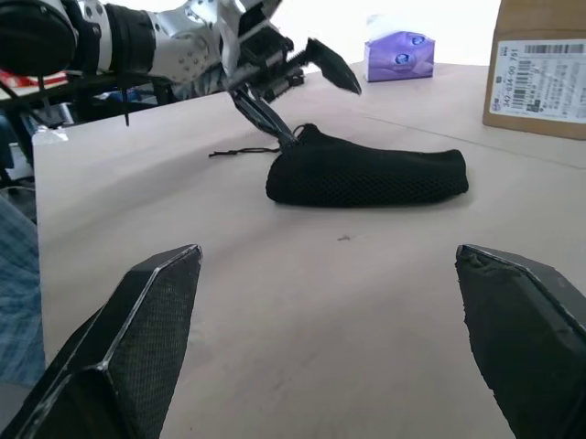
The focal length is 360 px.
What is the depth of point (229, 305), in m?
0.198
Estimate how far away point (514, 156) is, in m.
0.329
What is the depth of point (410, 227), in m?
0.240
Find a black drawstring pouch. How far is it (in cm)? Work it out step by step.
Position in the image: (316, 178)
Endpoints: (273, 162), (466, 177)
Apparent size = √((466 - 273)² + (177 - 162)²) = 194 px
Actual size ≈ 14.6 cm
Distance = focal length × actual size / apparent size = 360 × 14.6 / 194 = 27.1 cm
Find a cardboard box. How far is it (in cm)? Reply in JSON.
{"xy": [536, 91], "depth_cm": 35.0}
